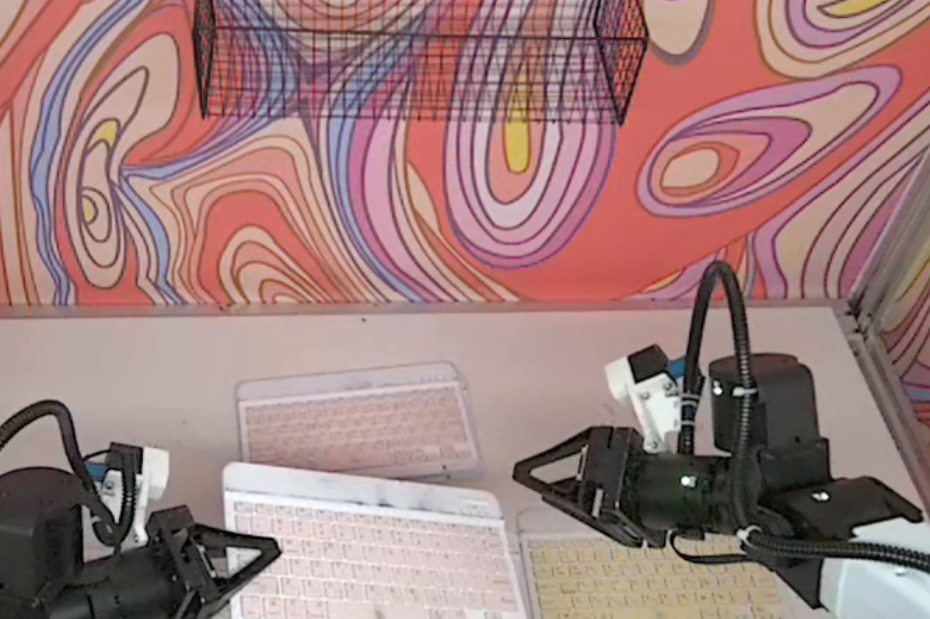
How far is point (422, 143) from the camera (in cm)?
110.4
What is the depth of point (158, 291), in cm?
124.7
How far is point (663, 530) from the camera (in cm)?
75.0
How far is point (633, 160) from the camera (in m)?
1.120
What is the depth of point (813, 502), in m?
0.632
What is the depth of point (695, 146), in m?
1.103
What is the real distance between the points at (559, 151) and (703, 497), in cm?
51.5
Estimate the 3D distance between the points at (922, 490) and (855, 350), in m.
0.199
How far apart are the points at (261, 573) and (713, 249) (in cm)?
74.7
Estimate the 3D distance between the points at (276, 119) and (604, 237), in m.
0.406
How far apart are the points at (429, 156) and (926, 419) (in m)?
0.646
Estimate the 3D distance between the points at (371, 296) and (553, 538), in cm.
39.7
